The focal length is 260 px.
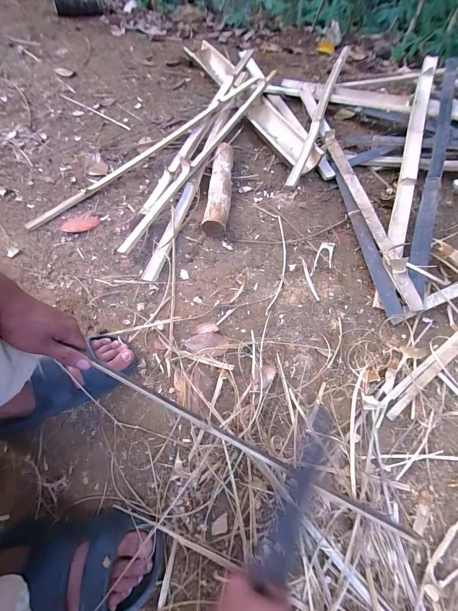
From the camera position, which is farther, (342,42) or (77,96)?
(342,42)

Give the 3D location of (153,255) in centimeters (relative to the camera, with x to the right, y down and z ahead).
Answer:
(-18.7, -12.4, 63.8)

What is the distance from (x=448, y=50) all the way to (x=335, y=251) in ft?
3.858

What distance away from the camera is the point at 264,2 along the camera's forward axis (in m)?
1.345

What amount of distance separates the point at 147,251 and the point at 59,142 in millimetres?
597

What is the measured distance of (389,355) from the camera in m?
0.523

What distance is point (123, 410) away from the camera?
48.9cm

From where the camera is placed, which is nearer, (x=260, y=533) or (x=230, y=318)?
(x=260, y=533)

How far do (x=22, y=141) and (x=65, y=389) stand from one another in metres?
0.916

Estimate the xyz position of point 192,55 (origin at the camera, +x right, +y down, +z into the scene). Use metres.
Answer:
(-0.154, -1.061, 1.094)

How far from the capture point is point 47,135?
35.29 inches

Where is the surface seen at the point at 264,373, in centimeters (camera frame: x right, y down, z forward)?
(7.1, 13.5, 50.9)

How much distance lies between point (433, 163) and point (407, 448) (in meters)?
0.710

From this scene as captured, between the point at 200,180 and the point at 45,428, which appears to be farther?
the point at 200,180

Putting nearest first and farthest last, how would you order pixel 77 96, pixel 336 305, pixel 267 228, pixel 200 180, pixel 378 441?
pixel 378 441 < pixel 336 305 < pixel 267 228 < pixel 200 180 < pixel 77 96

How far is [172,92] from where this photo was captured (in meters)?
1.067

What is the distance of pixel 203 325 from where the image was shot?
1.843 ft

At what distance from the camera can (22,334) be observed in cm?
30.7

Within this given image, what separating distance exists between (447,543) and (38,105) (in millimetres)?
1660

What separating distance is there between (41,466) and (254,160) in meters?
0.921

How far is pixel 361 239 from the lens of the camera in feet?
2.115

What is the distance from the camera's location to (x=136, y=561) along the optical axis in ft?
1.181

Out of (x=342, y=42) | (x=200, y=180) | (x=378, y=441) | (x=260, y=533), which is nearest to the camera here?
(x=260, y=533)
